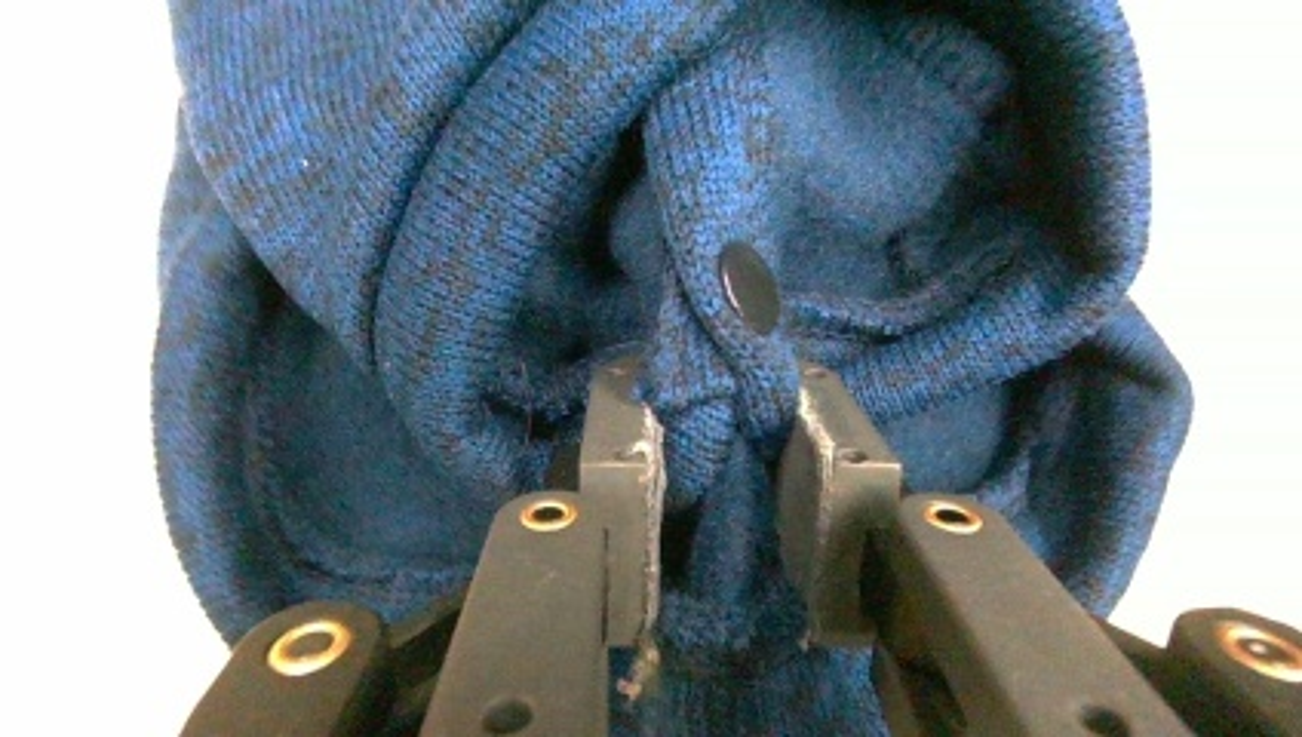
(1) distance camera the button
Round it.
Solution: ~9 cm
